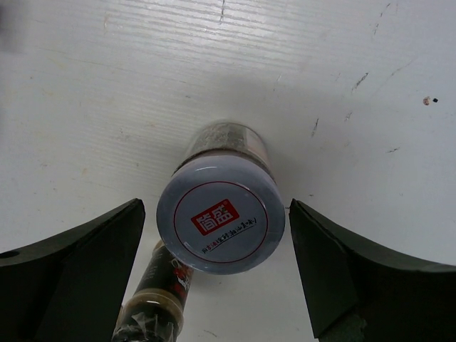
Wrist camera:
How wide is the white red-labelled lid @ column 221, row 213, for grasping purposes in millimetres? Leave out the unit.
59
From where this photo was taken, how far away is the white red-labelled lid @ column 221, row 213 in millimetres? Leave out the unit.
128
